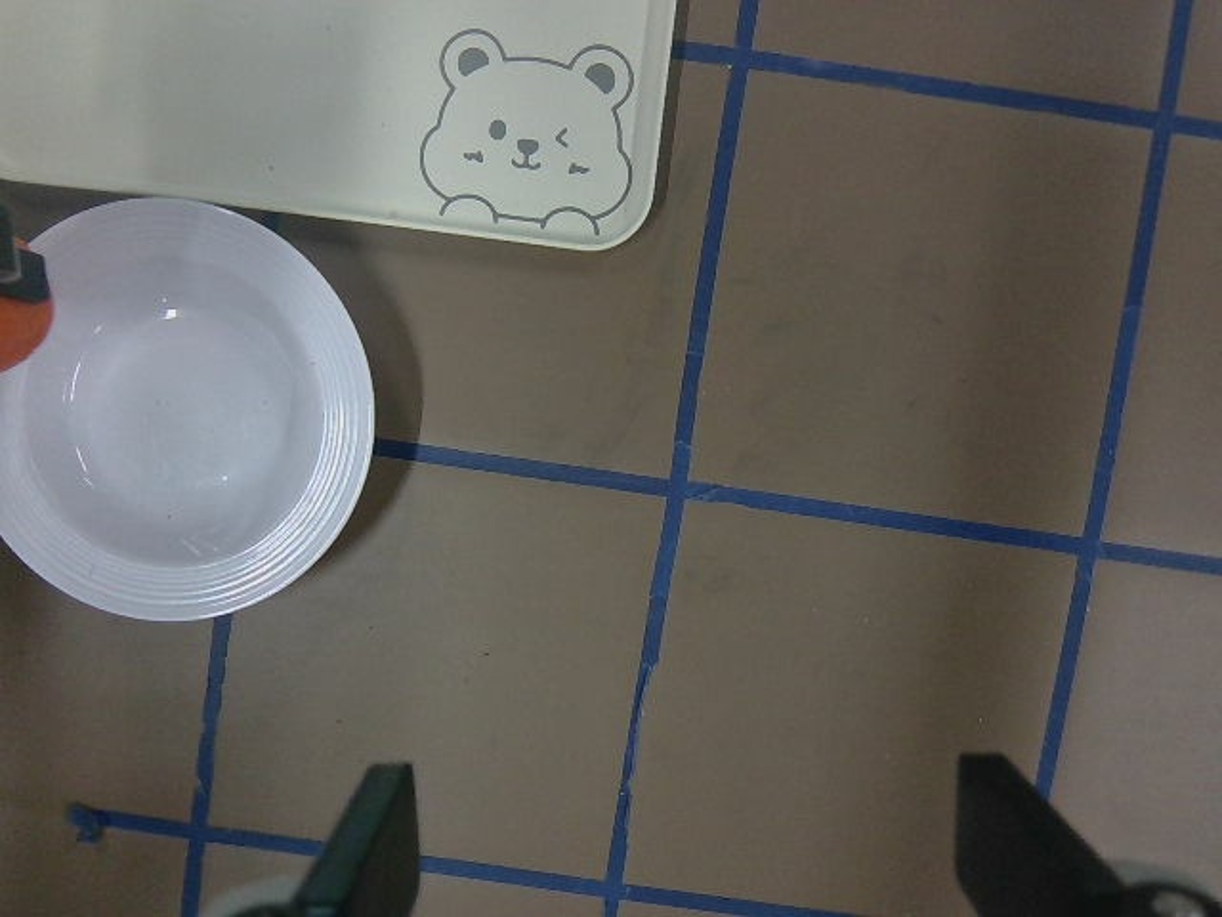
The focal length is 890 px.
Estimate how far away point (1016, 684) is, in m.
0.51
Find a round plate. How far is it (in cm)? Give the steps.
Location: (188, 415)
Edges: (187, 201), (187, 618)
Span in pixels = 618 - 201 = 417 px
Physical span: about 22.3 cm
Distance from the camera = focal length * physical span / span in pixels = 890 * 22.3 / 417 = 47.6 cm
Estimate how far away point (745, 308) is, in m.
0.49
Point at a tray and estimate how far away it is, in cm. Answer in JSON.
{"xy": [503, 119], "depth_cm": 48.3}
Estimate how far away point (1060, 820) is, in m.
0.12
